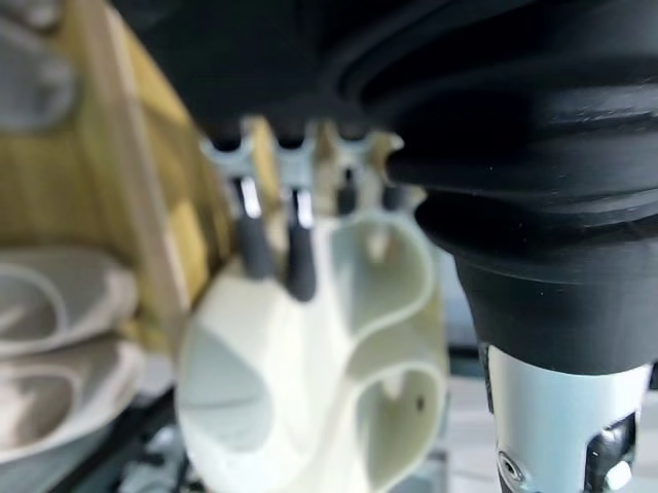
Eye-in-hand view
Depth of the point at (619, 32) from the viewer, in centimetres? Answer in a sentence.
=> From the viewpoint of this photo, the point at (619, 32) is 4.4 cm away.
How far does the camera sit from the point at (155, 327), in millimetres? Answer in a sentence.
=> The range from the camera to the point at (155, 327) is 384 mm.
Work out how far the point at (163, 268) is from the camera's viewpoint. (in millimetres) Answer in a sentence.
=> The range from the camera to the point at (163, 268) is 151 mm.
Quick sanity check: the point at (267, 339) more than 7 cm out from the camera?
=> yes
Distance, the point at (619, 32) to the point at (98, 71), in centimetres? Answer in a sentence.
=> The distance separating the point at (619, 32) and the point at (98, 71) is roughly 16.3 cm.
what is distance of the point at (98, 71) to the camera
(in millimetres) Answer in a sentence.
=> Measured from the camera, the point at (98, 71) is 127 mm away.
